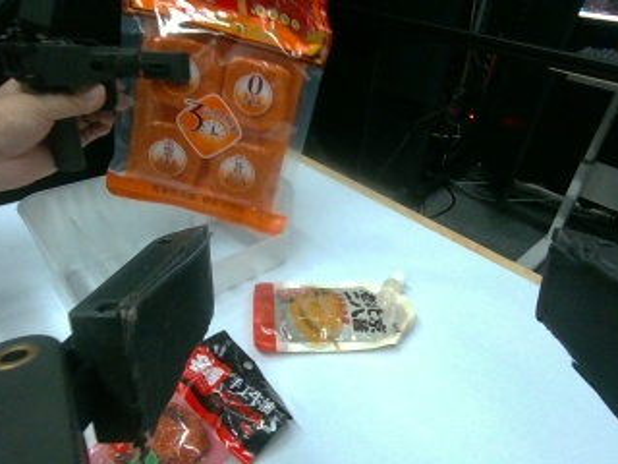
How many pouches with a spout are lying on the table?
There is one pouch with a spout on the table.
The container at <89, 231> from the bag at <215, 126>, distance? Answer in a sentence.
The container at <89, 231> and the bag at <215, 126> are 17.9cm apart.
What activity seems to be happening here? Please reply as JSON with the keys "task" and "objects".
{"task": "handling packaged food with grippers around a clear container", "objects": ["orange package", "spouted pouch", "red and black packets", "clear plastic container"]}
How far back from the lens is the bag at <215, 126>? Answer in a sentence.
The camera is separated from the bag at <215, 126> by 40.8cm.
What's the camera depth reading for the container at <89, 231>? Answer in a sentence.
The estimated depth of the container at <89, 231> from the camera is 45.5cm.
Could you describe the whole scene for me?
Several food packages are at a white table, including a spouted pouch lying flat and some red and black packets near the dark gripper jaws. A hand with a black gripper-like device is at the left, next to an orange package held up over a clear plastic container. The background is dark, with cables and equipment on the floor.
